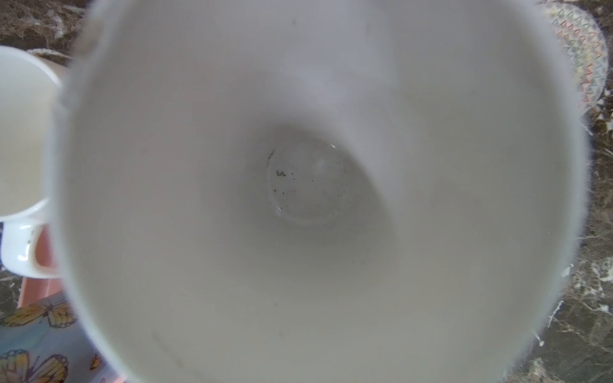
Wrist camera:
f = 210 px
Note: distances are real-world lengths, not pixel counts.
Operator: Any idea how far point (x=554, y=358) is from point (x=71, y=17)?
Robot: 0.537 metres.
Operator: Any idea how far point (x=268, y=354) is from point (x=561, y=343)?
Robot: 0.308 metres.
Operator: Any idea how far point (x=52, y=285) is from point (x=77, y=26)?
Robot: 0.217 metres.
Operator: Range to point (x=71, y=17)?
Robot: 0.196 metres.
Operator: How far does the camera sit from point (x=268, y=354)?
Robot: 0.054 metres.
